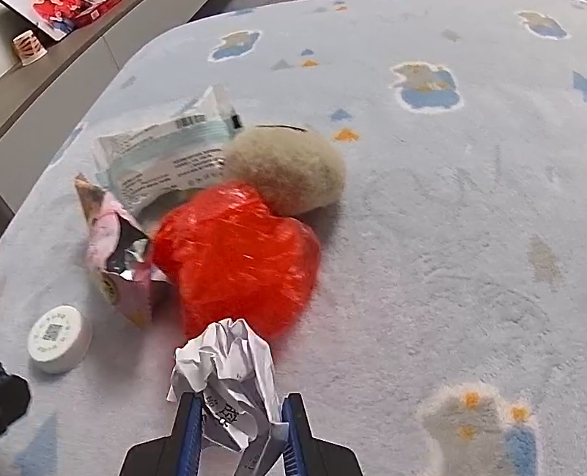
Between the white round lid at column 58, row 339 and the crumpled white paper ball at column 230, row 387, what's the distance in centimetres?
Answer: As the crow flies, the white round lid at column 58, row 339 to the crumpled white paper ball at column 230, row 387 is 15.0 cm.
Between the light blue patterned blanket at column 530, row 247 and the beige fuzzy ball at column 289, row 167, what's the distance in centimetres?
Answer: As the crow flies, the light blue patterned blanket at column 530, row 247 to the beige fuzzy ball at column 289, row 167 is 13.1 cm.
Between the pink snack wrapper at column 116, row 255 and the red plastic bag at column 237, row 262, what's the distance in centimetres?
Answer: As the crow flies, the pink snack wrapper at column 116, row 255 to the red plastic bag at column 237, row 262 is 7.9 cm.
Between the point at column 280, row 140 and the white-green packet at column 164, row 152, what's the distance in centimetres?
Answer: As the crow flies, the point at column 280, row 140 to the white-green packet at column 164, row 152 is 9.2 cm.
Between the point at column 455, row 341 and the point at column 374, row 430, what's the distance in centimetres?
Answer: As the crow flies, the point at column 455, row 341 to the point at column 374, row 430 is 5.5 cm.
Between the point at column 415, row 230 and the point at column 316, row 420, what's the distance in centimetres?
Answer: As the crow flies, the point at column 415, row 230 to the point at column 316, row 420 is 11.6 cm.
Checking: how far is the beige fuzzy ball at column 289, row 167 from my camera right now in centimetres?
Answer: From where the picture was taken, the beige fuzzy ball at column 289, row 167 is about 21.1 cm away.
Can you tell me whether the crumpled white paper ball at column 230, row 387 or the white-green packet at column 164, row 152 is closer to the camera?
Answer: Of the crumpled white paper ball at column 230, row 387 and the white-green packet at column 164, row 152, the camera is closer to the crumpled white paper ball.
